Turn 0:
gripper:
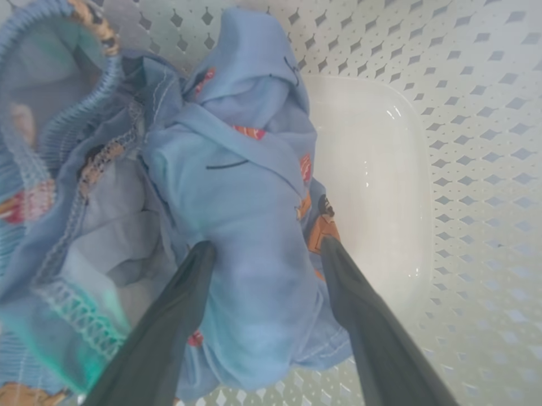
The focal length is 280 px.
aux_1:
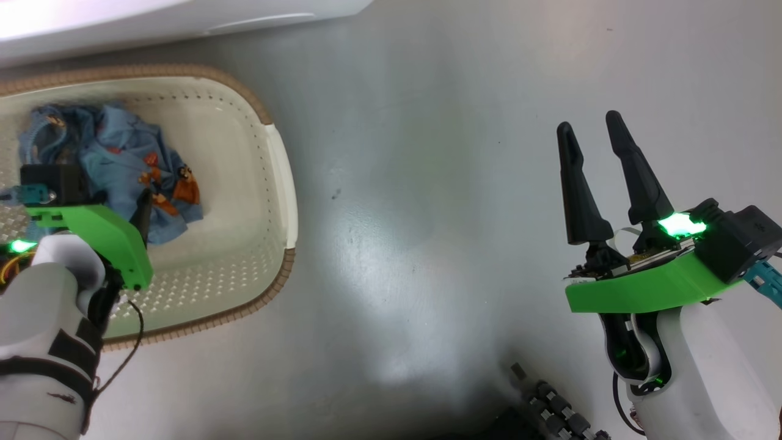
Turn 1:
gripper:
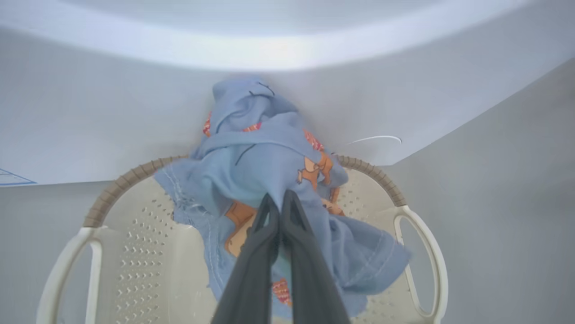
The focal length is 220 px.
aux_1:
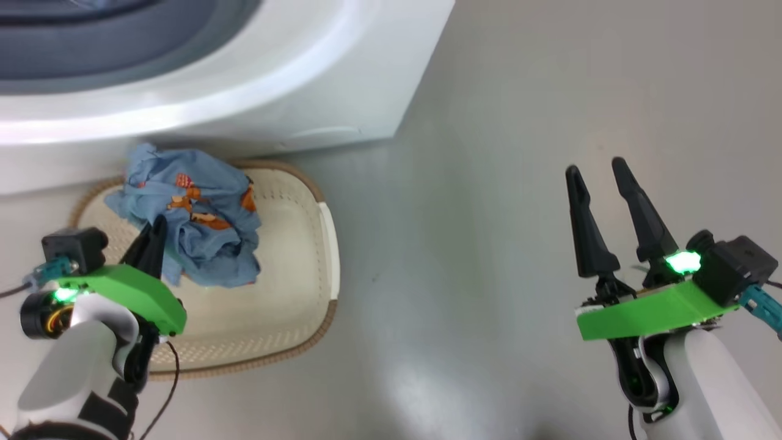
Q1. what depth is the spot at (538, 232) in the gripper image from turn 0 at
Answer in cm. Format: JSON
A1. {"answer_cm": 12.8}

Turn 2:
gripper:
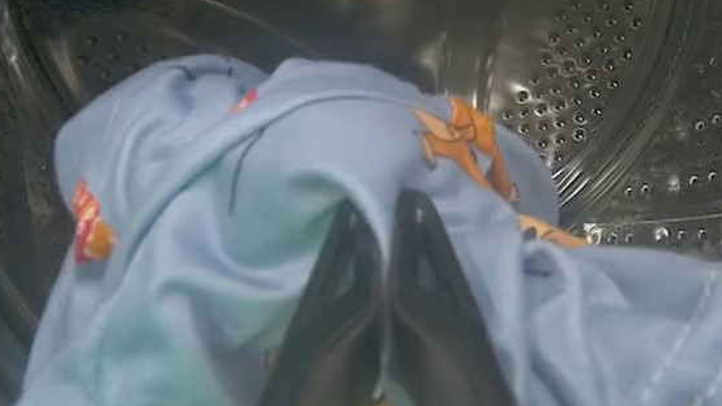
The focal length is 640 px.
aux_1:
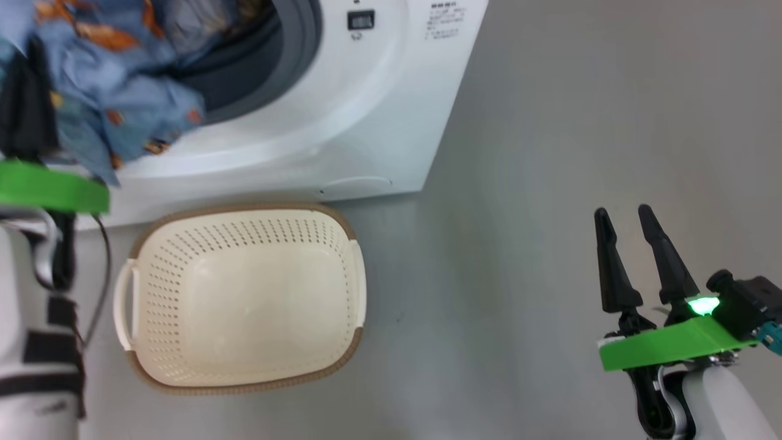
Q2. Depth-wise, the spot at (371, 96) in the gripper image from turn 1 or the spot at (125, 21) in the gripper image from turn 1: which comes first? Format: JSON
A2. {"answer": "spot at (125, 21) in the gripper image from turn 1"}

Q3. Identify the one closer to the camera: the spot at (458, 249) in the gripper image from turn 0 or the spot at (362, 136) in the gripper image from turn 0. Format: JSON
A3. {"answer": "spot at (458, 249) in the gripper image from turn 0"}

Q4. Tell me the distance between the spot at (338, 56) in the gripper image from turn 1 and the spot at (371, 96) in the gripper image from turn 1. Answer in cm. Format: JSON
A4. {"answer_cm": 6.9}

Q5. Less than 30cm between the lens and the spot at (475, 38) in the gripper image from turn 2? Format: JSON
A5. {"answer": false}

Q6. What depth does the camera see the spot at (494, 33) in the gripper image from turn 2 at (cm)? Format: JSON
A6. {"answer_cm": 46.6}

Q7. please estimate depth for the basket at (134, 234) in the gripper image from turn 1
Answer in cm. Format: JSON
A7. {"answer_cm": 20.2}

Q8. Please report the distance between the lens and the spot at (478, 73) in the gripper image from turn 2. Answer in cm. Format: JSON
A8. {"answer_cm": 47.8}

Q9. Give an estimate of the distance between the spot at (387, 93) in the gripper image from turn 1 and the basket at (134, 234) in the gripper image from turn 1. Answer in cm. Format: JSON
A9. {"answer_cm": 27.6}

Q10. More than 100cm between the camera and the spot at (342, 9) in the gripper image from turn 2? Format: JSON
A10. {"answer": false}

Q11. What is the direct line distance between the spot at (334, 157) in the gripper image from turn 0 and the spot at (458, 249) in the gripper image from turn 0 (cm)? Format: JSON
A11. {"answer_cm": 10.1}

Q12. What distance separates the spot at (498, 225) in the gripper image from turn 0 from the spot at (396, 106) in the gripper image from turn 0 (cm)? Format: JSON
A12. {"answer_cm": 9.9}

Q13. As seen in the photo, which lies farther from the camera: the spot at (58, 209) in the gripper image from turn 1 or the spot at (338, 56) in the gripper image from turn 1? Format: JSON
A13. {"answer": "spot at (58, 209) in the gripper image from turn 1"}

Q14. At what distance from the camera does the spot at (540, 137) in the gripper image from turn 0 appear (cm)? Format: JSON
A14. {"answer_cm": 12.0}

